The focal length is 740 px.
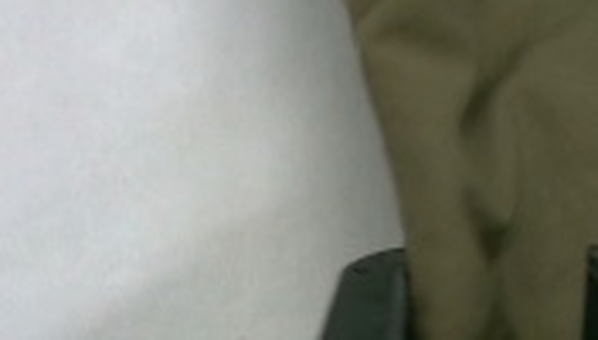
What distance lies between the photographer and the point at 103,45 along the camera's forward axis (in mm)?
159

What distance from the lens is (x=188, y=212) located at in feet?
0.479

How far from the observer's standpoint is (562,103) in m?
0.157

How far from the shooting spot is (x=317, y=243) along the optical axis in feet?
0.479

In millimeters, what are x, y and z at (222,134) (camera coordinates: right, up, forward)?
(-14, 7, 154)

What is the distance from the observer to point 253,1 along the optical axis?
16.7 centimetres

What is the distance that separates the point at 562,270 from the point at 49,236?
3.73 inches

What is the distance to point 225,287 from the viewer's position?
141 millimetres

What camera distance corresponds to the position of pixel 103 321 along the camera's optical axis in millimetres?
136

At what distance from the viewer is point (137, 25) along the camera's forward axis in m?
0.161

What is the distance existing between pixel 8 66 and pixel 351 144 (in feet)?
0.217

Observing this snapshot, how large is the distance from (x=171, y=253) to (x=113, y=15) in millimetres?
52

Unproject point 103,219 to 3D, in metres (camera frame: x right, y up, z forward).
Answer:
(-0.035, -0.010, 0.144)

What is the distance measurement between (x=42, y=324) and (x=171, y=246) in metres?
0.025

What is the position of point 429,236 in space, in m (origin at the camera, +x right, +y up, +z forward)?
(0.020, -0.010, 0.112)

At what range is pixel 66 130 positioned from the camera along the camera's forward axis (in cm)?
15.0

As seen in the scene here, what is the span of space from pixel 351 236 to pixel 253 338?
0.028 m

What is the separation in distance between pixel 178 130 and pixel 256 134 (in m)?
0.015
